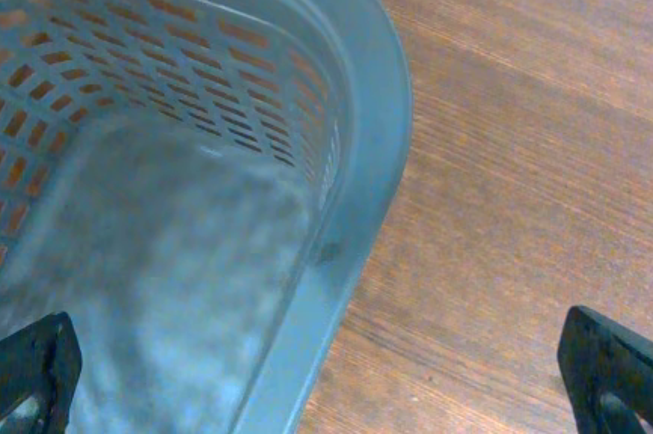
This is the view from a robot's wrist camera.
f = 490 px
Measured along the approach axis, the fingertips are short of the grey basket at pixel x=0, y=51 by 26.6 centimeters.
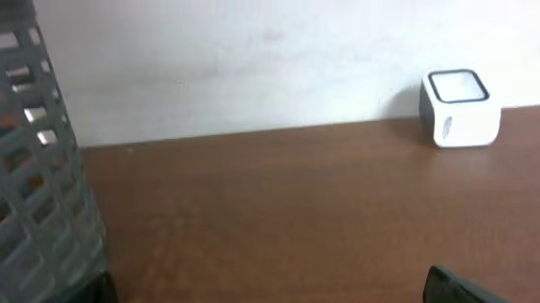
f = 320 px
Measured along the approach axis, the fingertips are short of the grey basket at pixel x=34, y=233 by 11.5 centimeters.
